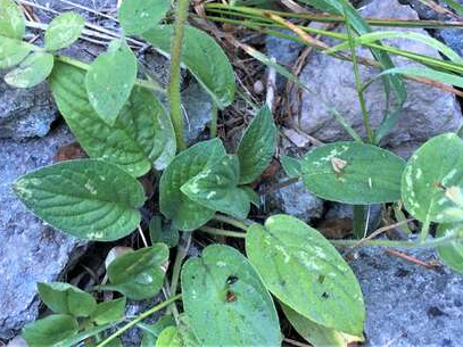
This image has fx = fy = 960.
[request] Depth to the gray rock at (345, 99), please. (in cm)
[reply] 45.6 cm
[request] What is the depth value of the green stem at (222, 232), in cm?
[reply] 42.6 cm
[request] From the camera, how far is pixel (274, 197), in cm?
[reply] 45.4 cm
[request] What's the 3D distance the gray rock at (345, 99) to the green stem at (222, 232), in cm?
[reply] 9.0 cm
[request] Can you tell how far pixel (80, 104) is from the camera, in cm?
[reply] 41.1 cm
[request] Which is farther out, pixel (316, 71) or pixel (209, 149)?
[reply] pixel (316, 71)
